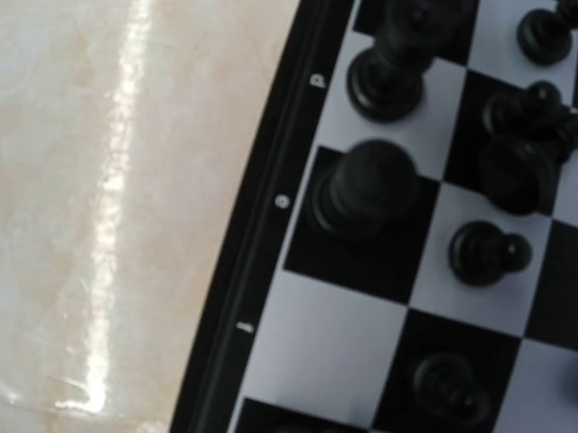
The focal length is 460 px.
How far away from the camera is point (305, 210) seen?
0.109m

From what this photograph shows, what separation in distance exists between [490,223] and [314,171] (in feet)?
0.144

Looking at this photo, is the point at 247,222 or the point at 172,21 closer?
the point at 247,222

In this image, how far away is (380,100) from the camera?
0.345ft

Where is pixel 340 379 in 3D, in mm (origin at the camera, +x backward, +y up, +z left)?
(-106, -39, -13)

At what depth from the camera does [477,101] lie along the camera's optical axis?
111mm

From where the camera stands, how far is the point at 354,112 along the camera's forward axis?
0.111 meters

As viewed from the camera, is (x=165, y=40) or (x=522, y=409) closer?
(x=522, y=409)

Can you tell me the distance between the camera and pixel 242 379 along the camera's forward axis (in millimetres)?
106

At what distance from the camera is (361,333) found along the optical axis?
0.106 m

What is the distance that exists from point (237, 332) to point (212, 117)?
0.060 metres

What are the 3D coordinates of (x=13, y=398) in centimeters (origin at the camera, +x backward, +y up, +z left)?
(-12.1, -5.4, 8.1)

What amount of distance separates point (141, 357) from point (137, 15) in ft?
0.332

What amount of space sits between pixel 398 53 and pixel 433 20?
11 millimetres

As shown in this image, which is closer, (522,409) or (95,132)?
(522,409)

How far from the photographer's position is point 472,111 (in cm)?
11.1

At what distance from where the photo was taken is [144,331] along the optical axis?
123mm

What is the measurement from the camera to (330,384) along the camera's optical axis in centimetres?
10.6

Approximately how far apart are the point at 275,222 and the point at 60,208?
0.214ft

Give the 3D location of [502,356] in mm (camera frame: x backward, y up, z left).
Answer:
(-106, -35, -54)
